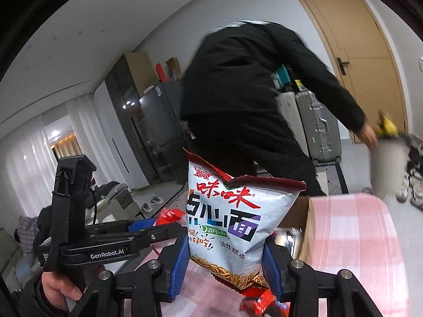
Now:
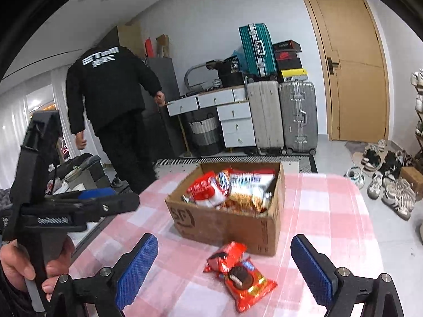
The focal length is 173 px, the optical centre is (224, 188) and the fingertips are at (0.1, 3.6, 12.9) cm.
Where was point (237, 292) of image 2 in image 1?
out of view
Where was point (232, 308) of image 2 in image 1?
out of view
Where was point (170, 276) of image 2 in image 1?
[206, 313]
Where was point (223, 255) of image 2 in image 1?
[256, 297]
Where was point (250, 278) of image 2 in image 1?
[282, 316]
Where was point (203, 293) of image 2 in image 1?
out of view
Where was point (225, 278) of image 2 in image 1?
[259, 316]
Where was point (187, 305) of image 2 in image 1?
out of view
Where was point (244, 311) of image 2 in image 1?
out of view
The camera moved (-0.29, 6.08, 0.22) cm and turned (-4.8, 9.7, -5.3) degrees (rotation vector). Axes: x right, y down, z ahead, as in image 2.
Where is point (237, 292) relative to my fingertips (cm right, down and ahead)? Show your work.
In image 1: out of view, so can't triangulate
Estimated depth ≈ 23.6 cm
Right of the camera ≈ 2.1 cm
Down from the camera ≈ 16.5 cm
Offset = (right, down, depth) - fingertips = (2.1, 16.5, 23.6) - (0.1, 3.6, 12.9) = (2.0, 12.9, 10.7) cm
Between the fingers? no
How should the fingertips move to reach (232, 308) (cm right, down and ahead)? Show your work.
In image 1: out of view, so can't triangulate
Estimated depth ≈ 23.3 cm
Right of the camera ≈ 1.2 cm
Down from the camera ≈ 19.9 cm
Offset = (right, down, depth) - fingertips = (1.2, 19.9, 23.3) - (0.1, 3.6, 12.9) = (1.1, 16.3, 10.4) cm
Between the fingers? no
